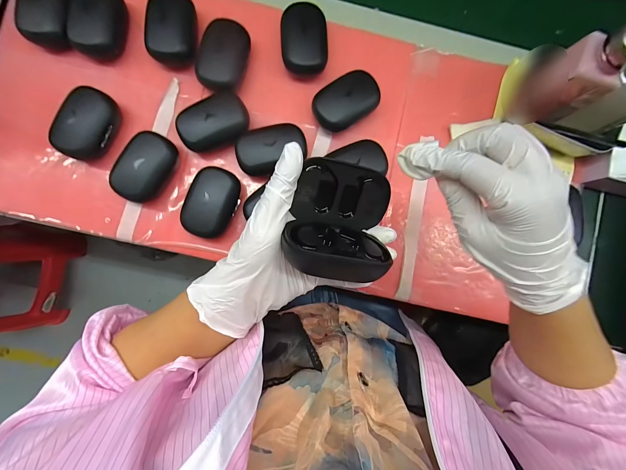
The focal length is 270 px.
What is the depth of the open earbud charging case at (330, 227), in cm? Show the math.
Edges: (337, 160), (337, 279)
Physical size ≈ 9.6 cm
Size in the image = 279 - 160 = 119 px
Distance = focal length * physical size / size in the image = 270 * 9.6 / 119 = 21.8 cm
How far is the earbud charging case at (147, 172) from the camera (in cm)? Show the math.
Edges: (164, 136), (123, 198)
Physical size ≈ 9.0 cm
Size in the image = sqrt((164 - 123)^2 + (198 - 136)^2) = 74 px
Distance = focal length * physical size / size in the image = 270 * 9.0 / 74 = 32.8 cm
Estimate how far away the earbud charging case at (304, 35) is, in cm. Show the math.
Edges: (302, 1), (306, 78)
Physical size ≈ 9.6 cm
Size in the image = sqrt((306 - 302)^2 + (78 - 1)^2) = 77 px
Distance = focal length * physical size / size in the image = 270 * 9.6 / 77 = 33.7 cm
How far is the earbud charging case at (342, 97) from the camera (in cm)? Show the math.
Edges: (316, 120), (376, 82)
Physical size ≈ 9.1 cm
Size in the image = sqrt((376 - 316)^2 + (120 - 82)^2) = 71 px
Distance = focal length * physical size / size in the image = 270 * 9.1 / 71 = 34.6 cm
